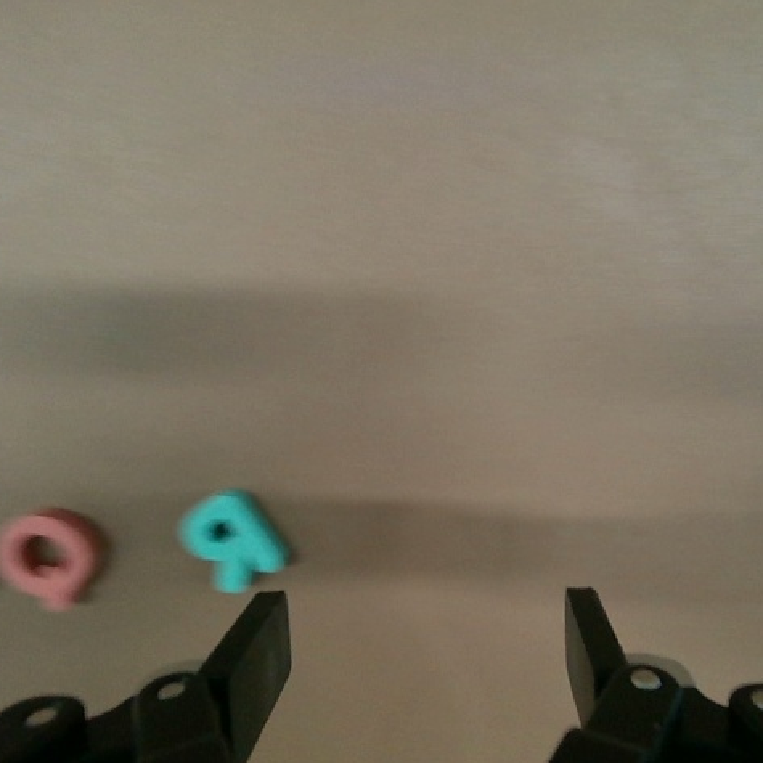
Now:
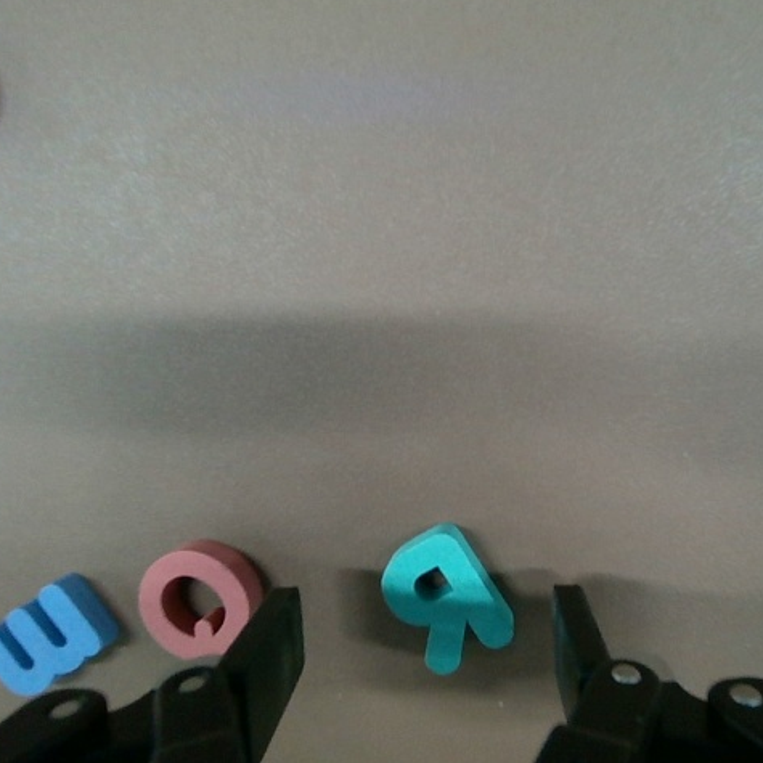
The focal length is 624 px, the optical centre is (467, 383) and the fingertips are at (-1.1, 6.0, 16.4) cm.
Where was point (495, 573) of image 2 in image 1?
[271, 522]
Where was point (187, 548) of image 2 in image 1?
[36, 513]
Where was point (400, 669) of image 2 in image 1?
[194, 587]
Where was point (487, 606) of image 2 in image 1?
[266, 545]
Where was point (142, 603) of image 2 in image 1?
[1, 556]
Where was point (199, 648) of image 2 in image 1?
[53, 587]
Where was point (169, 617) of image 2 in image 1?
[24, 566]
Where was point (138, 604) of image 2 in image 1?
out of view
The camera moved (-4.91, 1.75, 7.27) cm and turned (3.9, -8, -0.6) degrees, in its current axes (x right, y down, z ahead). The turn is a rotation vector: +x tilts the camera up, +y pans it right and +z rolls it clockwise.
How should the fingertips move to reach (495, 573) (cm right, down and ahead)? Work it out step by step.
Match in image 1: (271, 522)
Lens distortion: small
Corrected for the turn = (271, 522) rotated by (-3.9, 8, 0.6) degrees = (359, 560)
Parallax in x = 359 - 495 = -136 px
Pixels from centre = 359 - 467 = -108 px
Depth = (focal length · move right - pixels from centre · move ahead) / parallax = (624 · (-4.91) - (-108) · 7.27) / (-136) = (-3063.84 - (-785.16)) / (-136) = -2278.68 / (-136) = 16.8 cm
Right of the camera = (x - centre x) · depth / focal length = (495 - 467) · 16.8 / 624 = 0.8 cm
Down from the camera = (y - centre y) · depth / focal length = (573 - 383) · 16.8 / 624 = 5.1 cm
From the fingertips = (right, down, depth) - fingertips = (0.8, 5.1, 16.8) - (-1.1, 6.0, 16.4) = (1.9, -0.9, 0.4) cm
Would the fingertips close on that exact spot? yes
